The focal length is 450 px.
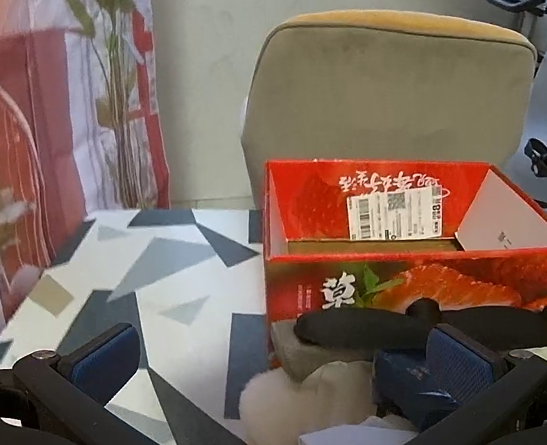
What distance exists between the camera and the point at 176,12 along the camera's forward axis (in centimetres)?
157.9

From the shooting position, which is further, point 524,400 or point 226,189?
point 226,189

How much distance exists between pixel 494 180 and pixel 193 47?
1.415 m

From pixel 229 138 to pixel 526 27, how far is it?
126.0 cm

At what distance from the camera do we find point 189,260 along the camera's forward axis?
589 millimetres

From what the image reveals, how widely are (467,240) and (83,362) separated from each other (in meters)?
0.552

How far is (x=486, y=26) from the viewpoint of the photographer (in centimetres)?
51.5

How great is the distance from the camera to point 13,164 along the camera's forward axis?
49.2 centimetres

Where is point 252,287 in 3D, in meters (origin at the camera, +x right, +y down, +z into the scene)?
(-0.025, 0.079, 0.535)

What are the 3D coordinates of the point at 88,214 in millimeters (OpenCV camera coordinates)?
(-314, -14, 717)

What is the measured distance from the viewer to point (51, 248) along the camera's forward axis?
1.990 ft

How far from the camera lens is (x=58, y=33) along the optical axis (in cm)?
55.7

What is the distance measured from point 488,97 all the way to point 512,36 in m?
0.101

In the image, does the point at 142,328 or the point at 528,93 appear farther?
the point at 528,93

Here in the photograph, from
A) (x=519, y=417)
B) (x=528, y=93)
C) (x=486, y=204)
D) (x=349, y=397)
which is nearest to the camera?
(x=519, y=417)

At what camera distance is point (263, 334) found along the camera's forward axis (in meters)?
0.462

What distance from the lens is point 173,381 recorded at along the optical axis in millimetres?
399

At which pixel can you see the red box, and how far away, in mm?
(415,292), 370 mm
